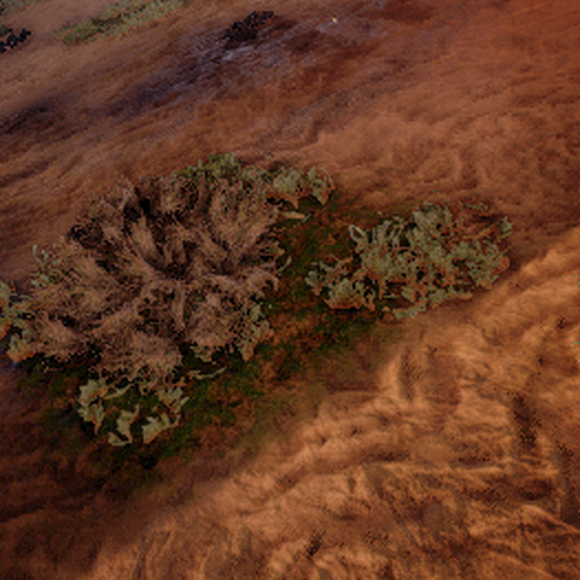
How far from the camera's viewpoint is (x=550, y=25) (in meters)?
5.49

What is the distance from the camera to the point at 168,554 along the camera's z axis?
267 cm

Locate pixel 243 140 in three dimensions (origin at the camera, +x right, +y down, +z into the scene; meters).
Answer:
(-0.39, -1.20, 5.47)

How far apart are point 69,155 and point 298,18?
3.03 metres

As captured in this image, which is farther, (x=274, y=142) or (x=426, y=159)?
(x=274, y=142)

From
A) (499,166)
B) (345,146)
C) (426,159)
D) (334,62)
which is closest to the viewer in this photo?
(499,166)

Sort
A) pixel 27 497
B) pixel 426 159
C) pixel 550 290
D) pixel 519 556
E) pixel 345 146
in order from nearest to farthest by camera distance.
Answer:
pixel 519 556 → pixel 27 497 → pixel 550 290 → pixel 426 159 → pixel 345 146

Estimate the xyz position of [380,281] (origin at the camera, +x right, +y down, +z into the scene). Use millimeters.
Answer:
(426, -60, 3567)

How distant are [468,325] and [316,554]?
1241mm

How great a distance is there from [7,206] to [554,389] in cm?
452

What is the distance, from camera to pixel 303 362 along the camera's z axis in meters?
3.29

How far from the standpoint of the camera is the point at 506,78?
16.4 feet

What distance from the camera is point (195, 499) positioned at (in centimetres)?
284

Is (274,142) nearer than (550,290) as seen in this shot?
No

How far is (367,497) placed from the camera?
2.70 m

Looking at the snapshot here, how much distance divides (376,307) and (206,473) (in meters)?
1.14

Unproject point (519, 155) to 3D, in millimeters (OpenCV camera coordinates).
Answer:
(1304, -801, 4219)

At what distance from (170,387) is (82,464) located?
528 millimetres

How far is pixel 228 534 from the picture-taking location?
2.69m

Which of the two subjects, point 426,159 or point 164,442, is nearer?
point 164,442

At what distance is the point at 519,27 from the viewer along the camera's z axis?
5614 mm

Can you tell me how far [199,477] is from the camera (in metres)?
2.93

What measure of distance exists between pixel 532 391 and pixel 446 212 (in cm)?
119
